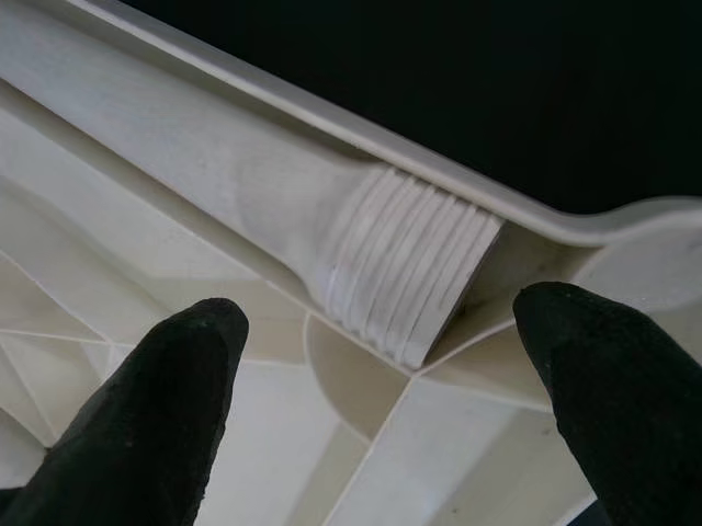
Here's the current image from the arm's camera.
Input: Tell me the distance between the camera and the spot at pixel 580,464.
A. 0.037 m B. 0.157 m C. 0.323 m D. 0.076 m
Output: D. 0.076 m
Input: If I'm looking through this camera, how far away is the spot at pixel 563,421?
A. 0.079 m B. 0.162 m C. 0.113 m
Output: A. 0.079 m
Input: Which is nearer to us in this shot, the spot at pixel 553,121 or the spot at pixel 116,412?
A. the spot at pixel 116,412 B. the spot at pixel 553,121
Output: A. the spot at pixel 116,412
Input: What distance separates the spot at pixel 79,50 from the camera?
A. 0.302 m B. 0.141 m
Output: B. 0.141 m
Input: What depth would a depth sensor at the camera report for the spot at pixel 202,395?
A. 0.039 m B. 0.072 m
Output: B. 0.072 m
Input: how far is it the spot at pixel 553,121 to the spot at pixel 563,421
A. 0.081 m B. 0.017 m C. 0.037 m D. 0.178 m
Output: A. 0.081 m
